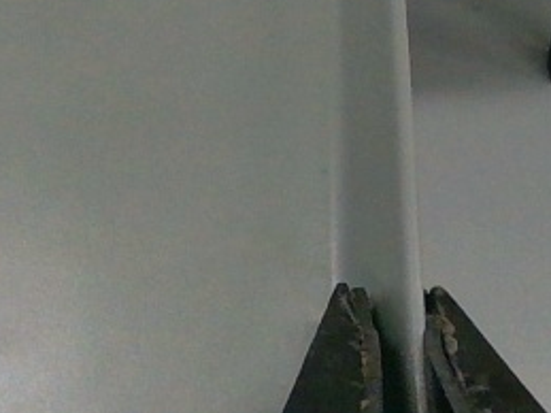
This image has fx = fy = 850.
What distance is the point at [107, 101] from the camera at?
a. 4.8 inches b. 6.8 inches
a
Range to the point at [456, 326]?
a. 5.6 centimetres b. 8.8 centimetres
b
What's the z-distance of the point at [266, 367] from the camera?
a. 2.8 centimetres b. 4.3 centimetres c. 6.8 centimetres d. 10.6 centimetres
d
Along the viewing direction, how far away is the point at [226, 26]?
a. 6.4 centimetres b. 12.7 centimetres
b
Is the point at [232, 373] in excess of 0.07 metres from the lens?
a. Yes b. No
a
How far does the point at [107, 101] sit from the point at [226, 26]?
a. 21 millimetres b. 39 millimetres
a
